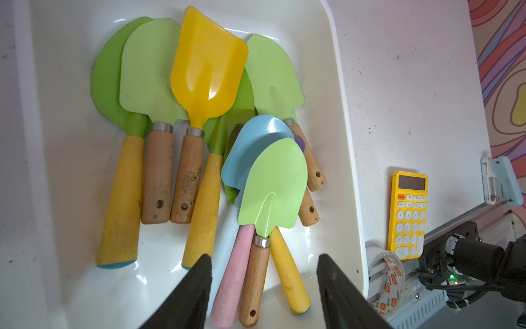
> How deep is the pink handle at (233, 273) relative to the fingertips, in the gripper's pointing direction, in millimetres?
Around 58 mm.
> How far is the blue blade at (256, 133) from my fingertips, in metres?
Around 0.124 m.
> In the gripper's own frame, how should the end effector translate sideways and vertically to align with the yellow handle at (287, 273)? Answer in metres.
Right: 0.027 m and down: 0.110 m.
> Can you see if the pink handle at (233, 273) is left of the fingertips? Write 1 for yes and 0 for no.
1
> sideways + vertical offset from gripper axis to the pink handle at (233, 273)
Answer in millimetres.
Left: 31 mm and down: 94 mm.
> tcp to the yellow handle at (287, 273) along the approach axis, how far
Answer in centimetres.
Around 6.9 cm.
